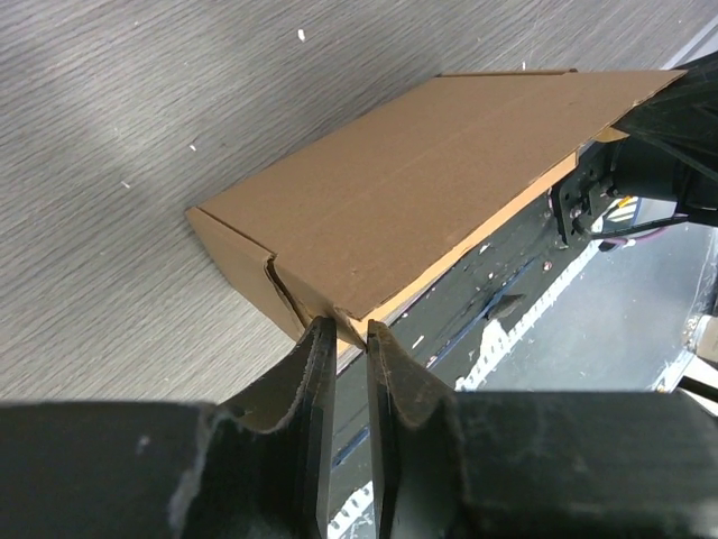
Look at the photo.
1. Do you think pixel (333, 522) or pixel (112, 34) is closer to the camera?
Of the two, pixel (333, 522) and pixel (112, 34), the one nearest the camera is pixel (112, 34).
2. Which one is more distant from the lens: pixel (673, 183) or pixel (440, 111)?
In terms of distance to the camera, between pixel (673, 183) and pixel (440, 111) the larger belongs to pixel (673, 183).
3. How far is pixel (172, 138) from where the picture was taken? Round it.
The z-distance from the camera to pixel (172, 138) is 20 cm.
